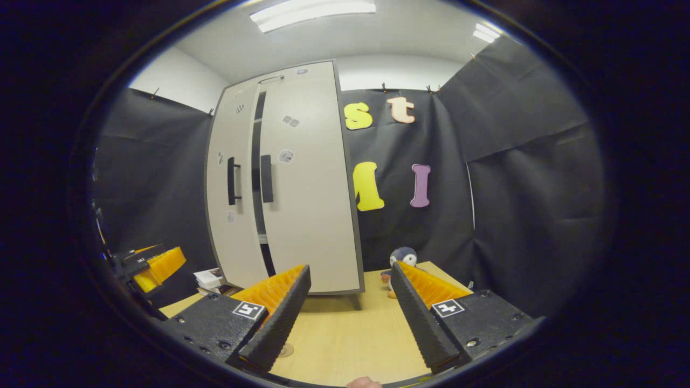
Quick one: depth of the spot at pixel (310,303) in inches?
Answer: 22.9 inches.
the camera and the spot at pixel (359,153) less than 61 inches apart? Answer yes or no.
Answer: Yes.
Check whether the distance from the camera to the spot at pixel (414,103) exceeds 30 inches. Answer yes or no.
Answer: Yes.
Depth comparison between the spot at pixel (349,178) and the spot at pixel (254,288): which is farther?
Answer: The spot at pixel (349,178).
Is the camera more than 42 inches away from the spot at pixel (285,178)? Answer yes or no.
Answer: No.
